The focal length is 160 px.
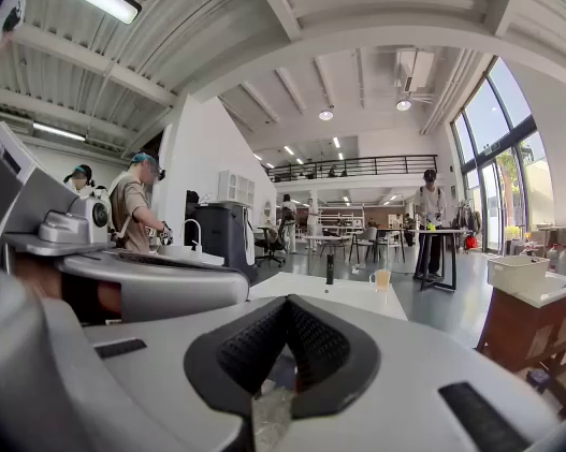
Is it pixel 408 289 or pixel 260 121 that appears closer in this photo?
pixel 408 289

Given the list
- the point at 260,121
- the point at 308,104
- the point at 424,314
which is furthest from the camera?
the point at 260,121

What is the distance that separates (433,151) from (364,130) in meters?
3.05

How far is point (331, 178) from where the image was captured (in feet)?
20.57

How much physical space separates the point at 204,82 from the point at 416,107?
764.9cm

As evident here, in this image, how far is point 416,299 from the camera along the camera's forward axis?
4.702ft

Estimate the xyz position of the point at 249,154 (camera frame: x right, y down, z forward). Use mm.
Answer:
(-906, -1916, 4046)

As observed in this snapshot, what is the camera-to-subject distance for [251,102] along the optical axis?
5.76m

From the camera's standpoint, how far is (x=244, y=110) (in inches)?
244.63

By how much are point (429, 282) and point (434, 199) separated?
113.7cm

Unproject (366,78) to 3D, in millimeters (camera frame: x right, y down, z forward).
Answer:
(2907, -5066, 3923)

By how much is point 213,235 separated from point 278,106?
22.830 feet

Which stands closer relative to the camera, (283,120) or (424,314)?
(424,314)

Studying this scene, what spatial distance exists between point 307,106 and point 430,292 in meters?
7.63

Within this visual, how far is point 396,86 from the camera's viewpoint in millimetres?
3326

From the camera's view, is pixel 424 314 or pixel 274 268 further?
pixel 274 268

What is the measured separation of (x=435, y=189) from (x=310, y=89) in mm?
5979

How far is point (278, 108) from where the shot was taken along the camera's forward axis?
6249mm

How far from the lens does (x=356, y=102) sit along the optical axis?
5.27 m

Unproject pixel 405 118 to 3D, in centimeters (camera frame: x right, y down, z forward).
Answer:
(520.3, -446.6, 496.8)

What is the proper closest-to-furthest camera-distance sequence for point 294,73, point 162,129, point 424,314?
1. point 424,314
2. point 162,129
3. point 294,73

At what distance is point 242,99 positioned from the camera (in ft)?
18.26

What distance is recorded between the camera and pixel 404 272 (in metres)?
2.37
